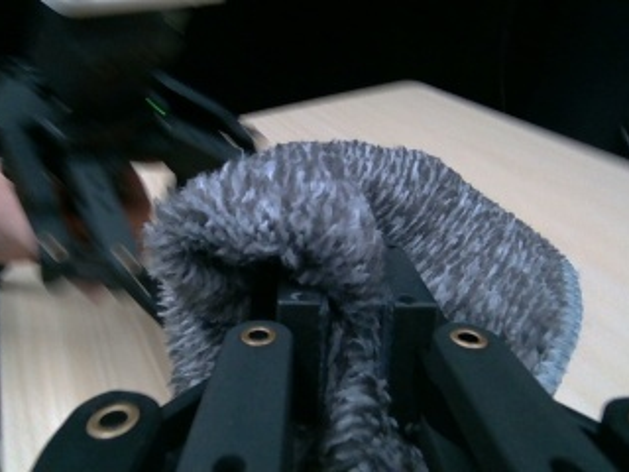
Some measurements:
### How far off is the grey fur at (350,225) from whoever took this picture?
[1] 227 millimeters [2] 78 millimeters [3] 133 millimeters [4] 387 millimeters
[2]

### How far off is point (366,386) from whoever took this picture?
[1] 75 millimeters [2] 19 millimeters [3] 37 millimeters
[1]

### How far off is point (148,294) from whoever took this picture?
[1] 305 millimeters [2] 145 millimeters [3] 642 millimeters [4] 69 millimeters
[2]

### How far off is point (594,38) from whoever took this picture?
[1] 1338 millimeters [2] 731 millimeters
[1]

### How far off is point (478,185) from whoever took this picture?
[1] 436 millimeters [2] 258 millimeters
[1]

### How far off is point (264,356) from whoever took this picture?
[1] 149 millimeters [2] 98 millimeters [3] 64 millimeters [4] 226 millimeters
[3]

